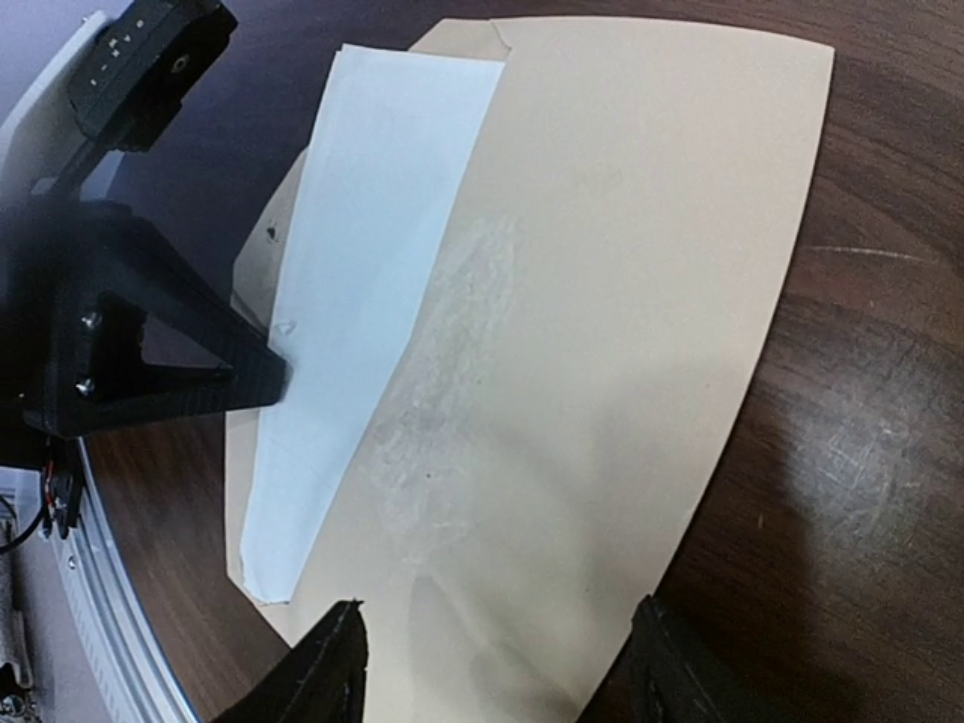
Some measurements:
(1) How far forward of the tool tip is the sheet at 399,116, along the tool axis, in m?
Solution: 0.106 m.
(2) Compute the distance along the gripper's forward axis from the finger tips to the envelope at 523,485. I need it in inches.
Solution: 1.2 in.
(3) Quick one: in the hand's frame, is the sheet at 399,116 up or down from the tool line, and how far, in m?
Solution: Up: 0.098 m.
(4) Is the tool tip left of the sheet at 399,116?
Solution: No.
